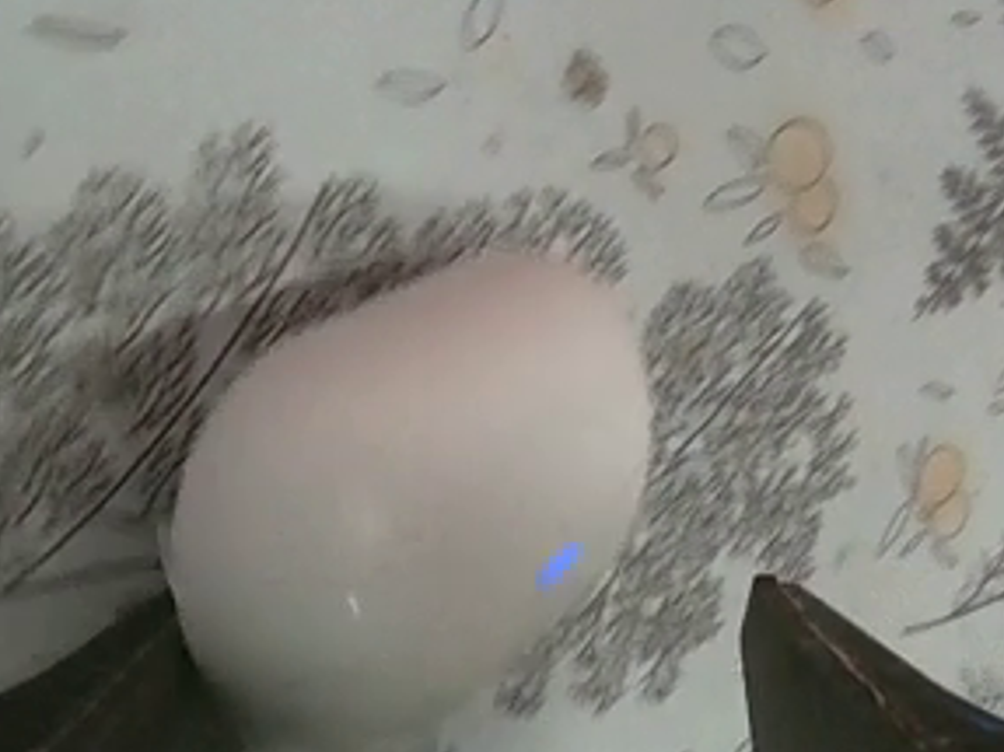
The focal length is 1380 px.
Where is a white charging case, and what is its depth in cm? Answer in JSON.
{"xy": [407, 491], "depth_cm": 12.7}
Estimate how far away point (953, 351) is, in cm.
21.0
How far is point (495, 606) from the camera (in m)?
0.134
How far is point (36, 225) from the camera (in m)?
0.133
